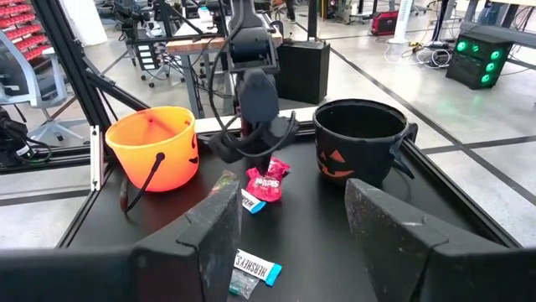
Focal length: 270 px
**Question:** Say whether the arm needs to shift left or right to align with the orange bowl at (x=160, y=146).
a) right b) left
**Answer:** b

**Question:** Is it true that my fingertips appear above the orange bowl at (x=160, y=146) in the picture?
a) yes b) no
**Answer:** b

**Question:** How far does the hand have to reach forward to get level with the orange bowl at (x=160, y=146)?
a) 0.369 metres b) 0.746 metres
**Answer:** a

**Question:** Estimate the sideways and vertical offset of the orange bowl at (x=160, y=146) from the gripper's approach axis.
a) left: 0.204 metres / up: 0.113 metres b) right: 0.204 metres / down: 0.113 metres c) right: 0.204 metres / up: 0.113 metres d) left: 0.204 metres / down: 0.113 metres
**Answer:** d

